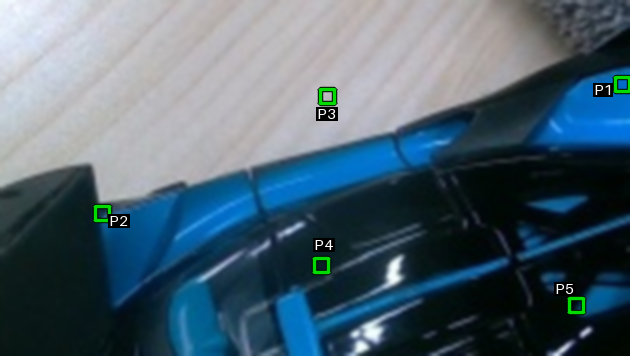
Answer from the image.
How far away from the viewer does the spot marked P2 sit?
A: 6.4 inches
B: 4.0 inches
B
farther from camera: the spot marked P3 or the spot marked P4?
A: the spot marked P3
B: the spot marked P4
A
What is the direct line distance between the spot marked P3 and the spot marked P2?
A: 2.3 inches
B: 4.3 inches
A
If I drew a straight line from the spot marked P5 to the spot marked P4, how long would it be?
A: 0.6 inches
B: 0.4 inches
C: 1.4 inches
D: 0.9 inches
C
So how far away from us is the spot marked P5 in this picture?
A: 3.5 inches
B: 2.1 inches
A
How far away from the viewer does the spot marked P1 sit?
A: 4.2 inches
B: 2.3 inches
A
